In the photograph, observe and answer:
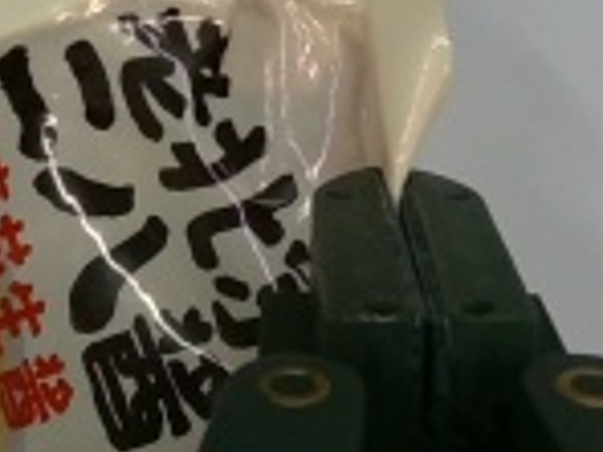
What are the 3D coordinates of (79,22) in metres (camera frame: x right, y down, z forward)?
(-0.034, -0.032, 0.137)

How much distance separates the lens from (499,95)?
14.6 cm

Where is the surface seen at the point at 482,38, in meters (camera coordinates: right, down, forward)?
(0.031, -0.032, 0.150)

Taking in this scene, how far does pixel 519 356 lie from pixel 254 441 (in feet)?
0.083

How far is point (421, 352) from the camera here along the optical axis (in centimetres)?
7.7

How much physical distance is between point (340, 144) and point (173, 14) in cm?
3.6

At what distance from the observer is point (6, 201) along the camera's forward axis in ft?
0.403

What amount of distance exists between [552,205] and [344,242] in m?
0.062

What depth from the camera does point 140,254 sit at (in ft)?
0.404

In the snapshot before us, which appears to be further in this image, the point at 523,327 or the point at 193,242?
the point at 193,242

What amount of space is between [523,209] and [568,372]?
70mm

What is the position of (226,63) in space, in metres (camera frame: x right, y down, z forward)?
(-0.010, -0.022, 0.119)

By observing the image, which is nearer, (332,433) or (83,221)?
(332,433)

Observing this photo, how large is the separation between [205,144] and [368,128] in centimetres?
2.5

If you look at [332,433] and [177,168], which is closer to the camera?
[332,433]

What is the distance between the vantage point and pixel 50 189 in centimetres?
12.4

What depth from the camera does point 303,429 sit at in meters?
0.066

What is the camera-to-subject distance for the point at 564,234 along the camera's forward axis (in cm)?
13.8

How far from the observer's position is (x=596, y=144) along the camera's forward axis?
0.143 m

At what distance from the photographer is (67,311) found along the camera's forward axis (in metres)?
0.120
